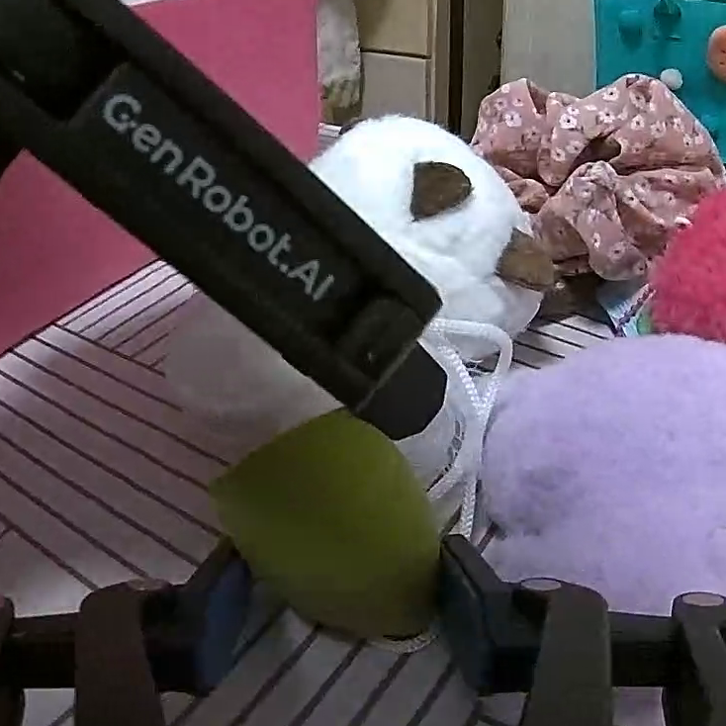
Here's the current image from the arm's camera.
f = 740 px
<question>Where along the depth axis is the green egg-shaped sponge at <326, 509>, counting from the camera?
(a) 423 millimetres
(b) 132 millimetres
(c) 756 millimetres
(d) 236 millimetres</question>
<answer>(b) 132 millimetres</answer>
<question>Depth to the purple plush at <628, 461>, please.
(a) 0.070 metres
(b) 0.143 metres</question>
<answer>(b) 0.143 metres</answer>
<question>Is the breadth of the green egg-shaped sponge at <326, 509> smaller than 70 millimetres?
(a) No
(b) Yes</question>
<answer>(b) Yes</answer>
